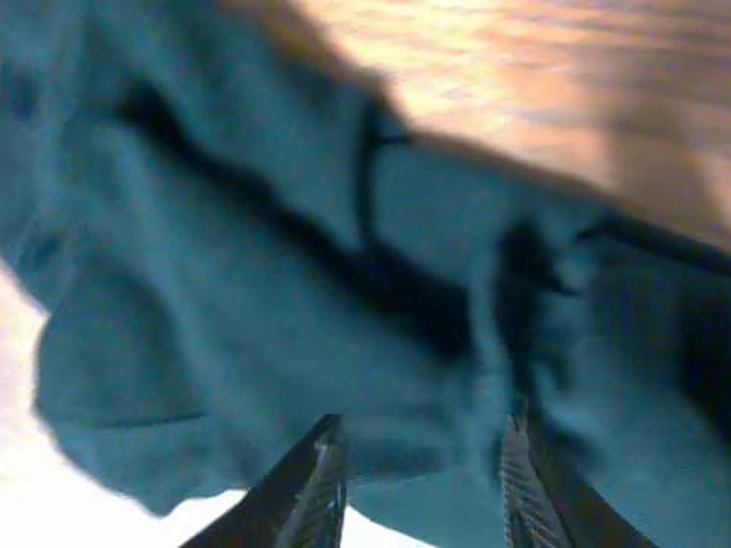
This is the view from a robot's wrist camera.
Given the gripper's current pointing direction, how far ahead of the fingertips is the black fabric located at column 290, row 271? Roughly is fine. 78 mm
The gripper must shift which way to line up with the black fabric located at column 290, row 271, left or right? Left
